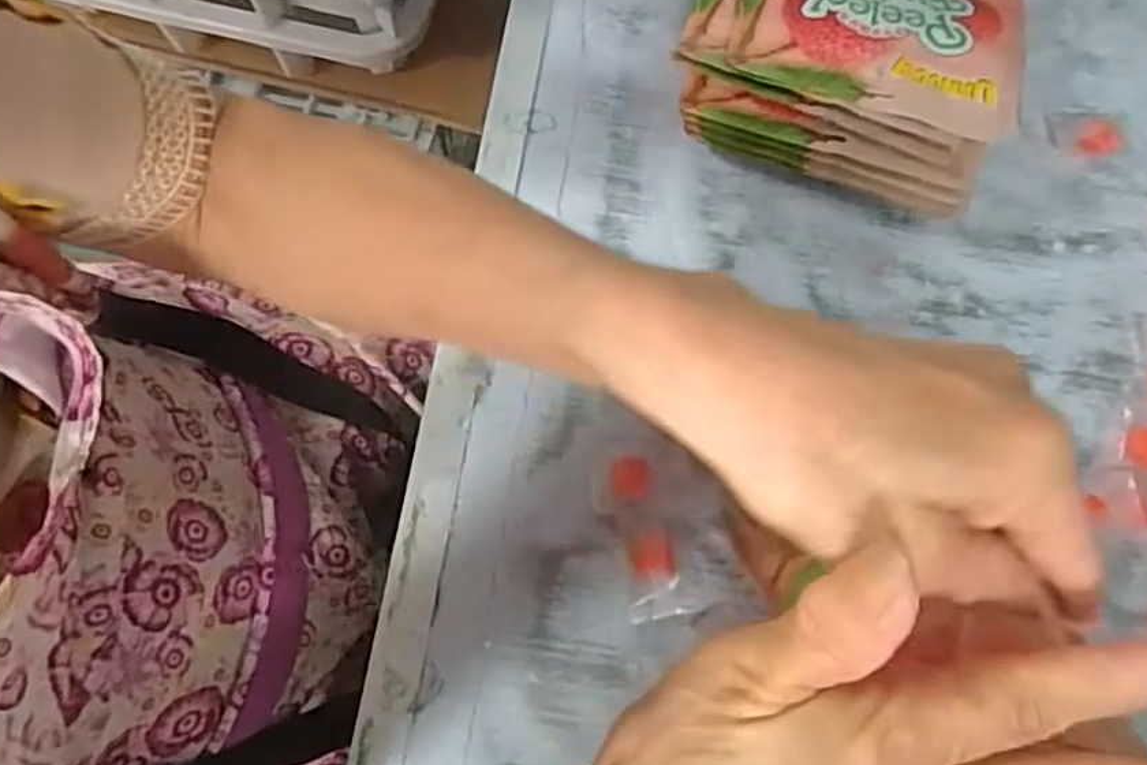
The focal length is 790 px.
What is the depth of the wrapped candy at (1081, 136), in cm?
46.5
